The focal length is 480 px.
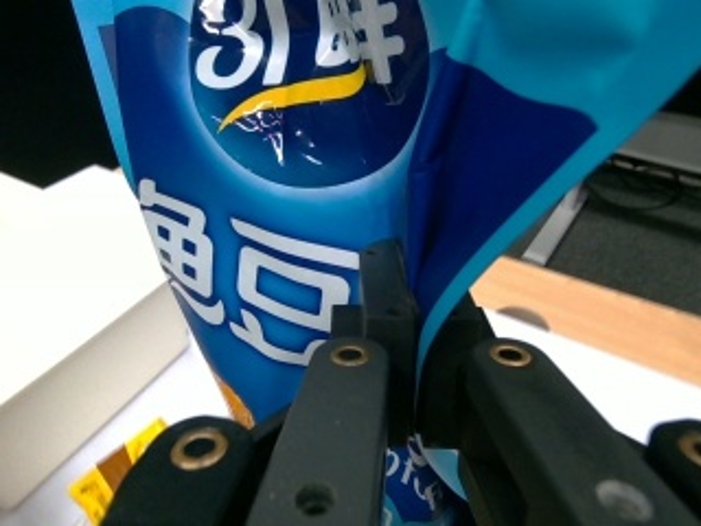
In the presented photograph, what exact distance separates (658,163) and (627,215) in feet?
0.77

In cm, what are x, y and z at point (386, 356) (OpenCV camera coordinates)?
(0.6, 1.4, 7.4)

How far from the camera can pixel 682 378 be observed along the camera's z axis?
34.0 cm

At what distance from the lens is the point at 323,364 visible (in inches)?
2.78

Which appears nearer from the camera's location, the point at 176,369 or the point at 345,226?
the point at 345,226

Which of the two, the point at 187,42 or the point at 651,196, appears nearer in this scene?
the point at 187,42

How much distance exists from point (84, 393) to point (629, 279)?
4.618ft

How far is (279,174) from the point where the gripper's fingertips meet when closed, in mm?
40

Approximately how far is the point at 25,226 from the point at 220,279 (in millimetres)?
436

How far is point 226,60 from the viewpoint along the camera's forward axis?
0.13m

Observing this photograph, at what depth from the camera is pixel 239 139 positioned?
0.12 meters

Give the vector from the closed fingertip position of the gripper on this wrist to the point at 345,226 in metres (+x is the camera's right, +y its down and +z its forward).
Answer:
(-0.012, -0.015, 0.000)

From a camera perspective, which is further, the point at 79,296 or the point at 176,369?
the point at 79,296

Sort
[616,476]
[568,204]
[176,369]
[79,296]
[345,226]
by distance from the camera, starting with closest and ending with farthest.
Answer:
[616,476] < [345,226] < [176,369] < [79,296] < [568,204]

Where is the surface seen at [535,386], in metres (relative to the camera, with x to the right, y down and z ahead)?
(0.025, 0.017, 0.064)

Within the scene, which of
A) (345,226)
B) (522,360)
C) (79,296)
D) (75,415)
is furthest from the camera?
(79,296)

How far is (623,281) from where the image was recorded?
1.32 m

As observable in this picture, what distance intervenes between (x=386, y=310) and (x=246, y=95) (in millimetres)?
73

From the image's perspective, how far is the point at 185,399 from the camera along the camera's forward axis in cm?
33.3

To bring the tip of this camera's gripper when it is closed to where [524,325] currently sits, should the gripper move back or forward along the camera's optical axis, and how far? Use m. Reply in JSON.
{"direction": "forward", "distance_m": 0.258}

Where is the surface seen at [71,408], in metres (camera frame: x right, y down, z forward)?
(-0.165, 0.086, 0.283)

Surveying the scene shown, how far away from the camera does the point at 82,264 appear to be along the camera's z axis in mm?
431

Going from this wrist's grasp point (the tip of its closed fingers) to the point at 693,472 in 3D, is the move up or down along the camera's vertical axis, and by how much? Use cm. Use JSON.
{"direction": "down", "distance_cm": 1.7}

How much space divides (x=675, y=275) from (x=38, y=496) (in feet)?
5.03

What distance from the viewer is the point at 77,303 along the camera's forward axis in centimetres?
41.2

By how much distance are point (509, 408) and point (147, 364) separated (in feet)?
1.04

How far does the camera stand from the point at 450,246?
0.266ft
